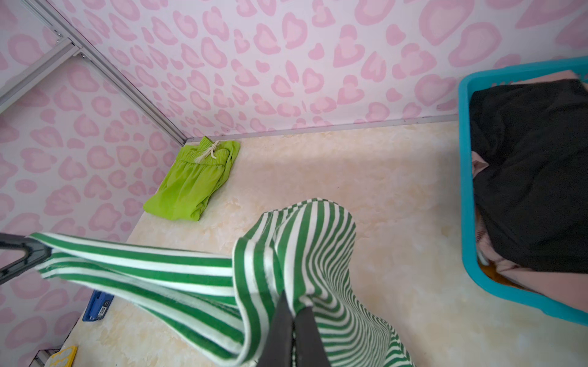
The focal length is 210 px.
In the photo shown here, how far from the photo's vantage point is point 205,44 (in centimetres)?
49.3

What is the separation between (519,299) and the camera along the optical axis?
21.0 centimetres

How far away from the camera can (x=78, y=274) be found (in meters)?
0.156

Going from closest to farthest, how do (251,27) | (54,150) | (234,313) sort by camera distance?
(234,313) < (251,27) < (54,150)

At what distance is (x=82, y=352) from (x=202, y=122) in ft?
2.213

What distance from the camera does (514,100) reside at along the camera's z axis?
30.3cm

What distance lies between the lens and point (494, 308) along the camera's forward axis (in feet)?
0.931

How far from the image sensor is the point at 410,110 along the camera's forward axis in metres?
0.480

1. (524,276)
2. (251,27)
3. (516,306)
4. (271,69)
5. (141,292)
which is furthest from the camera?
(271,69)

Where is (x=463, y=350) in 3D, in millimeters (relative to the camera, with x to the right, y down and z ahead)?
(231, 211, 276)

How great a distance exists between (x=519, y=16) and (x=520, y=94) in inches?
4.35

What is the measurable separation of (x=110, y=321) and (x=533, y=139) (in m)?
0.910

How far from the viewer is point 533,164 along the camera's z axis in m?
0.257

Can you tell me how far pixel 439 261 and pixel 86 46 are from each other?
39.26 inches

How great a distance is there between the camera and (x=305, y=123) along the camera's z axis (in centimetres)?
60.6

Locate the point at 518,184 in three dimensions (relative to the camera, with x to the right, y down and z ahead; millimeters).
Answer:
(285, 1, 259)

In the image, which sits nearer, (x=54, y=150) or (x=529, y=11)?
(x=529, y=11)

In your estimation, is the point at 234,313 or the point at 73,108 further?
the point at 73,108

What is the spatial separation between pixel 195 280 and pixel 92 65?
2.767 feet

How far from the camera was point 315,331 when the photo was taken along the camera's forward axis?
0.068 metres

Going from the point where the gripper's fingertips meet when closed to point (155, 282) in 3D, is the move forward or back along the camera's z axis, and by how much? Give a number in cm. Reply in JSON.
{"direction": "forward", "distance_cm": 3.1}

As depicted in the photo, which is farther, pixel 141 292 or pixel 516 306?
pixel 516 306

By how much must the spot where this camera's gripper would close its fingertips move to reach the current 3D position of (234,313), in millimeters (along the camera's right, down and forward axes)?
(-29, 13, 13)

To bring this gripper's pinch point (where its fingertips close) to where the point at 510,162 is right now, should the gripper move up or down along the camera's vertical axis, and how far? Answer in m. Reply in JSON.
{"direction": "up", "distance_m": 0.077}

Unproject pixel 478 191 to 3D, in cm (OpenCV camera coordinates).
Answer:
(25.3, 1.1, 28.0)

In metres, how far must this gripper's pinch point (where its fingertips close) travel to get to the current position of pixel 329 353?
0.036

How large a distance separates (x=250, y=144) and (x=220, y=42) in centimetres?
26.8
